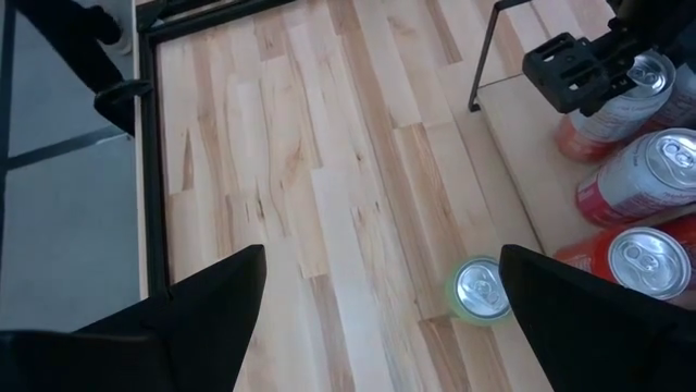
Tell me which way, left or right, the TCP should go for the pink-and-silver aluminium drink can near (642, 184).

right

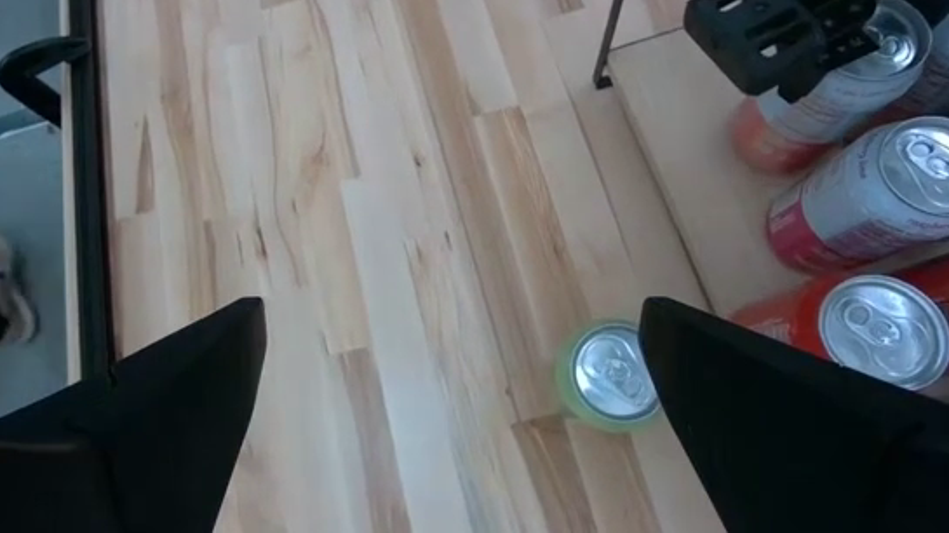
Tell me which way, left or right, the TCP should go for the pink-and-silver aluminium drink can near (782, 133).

right

